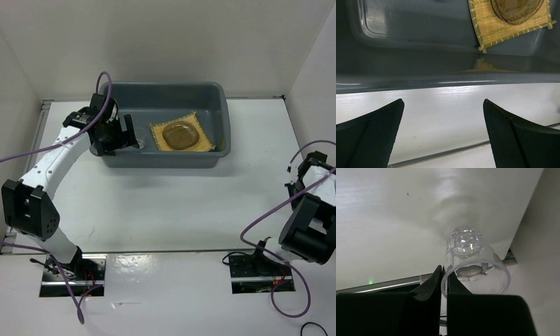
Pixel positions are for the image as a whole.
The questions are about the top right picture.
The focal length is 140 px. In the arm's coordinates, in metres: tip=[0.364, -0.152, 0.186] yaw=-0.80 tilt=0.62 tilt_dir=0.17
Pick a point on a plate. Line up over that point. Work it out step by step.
Plate: at (516, 10)
Where the gripper would land: (434, 90)
Gap right in the picture ≈ 0.225 m
Gap up in the picture ≈ 0.114 m
Picture right, in the arm's axes = (cos(yaw), sin(yaw)) = (cos(-0.80), sin(-0.80)) = (0.697, -0.717)
Picture up, in the arm's axes = (-sin(yaw), cos(yaw)) = (0.717, 0.697)
Move = gap right × picture right + gap up × picture up = 0.225 × (0.697, -0.717) + 0.114 × (0.717, 0.697) = (0.239, -0.082) m
New position = tip + move = (0.364, -0.152) + (0.239, -0.082) = (0.603, -0.234) m
Distance to move = √(0.239² + (-0.082)²) = 0.253 m
Already lined up (within 0.02 m)? 0.253 ≥ 0.02, so no
